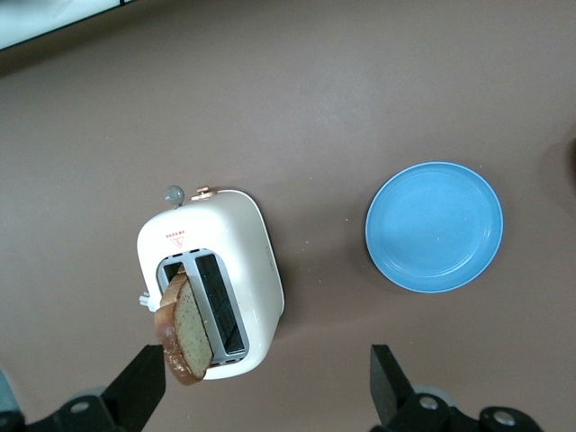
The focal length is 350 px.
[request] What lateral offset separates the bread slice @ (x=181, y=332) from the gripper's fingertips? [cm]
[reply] 10.5 centimetres to the left
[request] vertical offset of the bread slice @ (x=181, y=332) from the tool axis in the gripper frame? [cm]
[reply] 7.4 centimetres down
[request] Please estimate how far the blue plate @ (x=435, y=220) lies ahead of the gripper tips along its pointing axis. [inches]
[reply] 14.6 inches
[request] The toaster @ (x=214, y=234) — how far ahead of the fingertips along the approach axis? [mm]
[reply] 244 millimetres
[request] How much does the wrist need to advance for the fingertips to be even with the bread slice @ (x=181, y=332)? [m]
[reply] 0.196 metres
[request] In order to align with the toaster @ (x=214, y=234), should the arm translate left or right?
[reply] left
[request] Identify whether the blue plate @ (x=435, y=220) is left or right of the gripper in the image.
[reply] right
